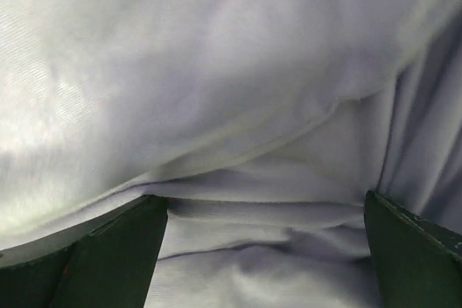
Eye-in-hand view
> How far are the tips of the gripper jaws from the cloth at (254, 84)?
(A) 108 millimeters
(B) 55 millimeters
B
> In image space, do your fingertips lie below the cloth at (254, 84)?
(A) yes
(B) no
A
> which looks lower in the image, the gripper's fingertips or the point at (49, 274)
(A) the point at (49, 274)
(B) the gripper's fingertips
A
